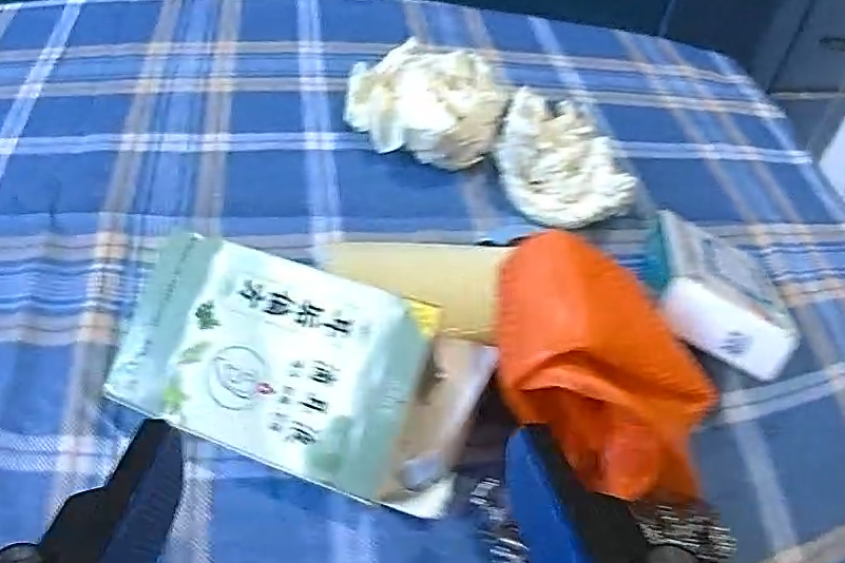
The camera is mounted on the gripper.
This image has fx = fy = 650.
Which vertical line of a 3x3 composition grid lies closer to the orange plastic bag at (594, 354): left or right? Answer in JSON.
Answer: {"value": "right"}
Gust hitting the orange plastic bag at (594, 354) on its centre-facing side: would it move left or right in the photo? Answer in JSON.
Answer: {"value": "right"}
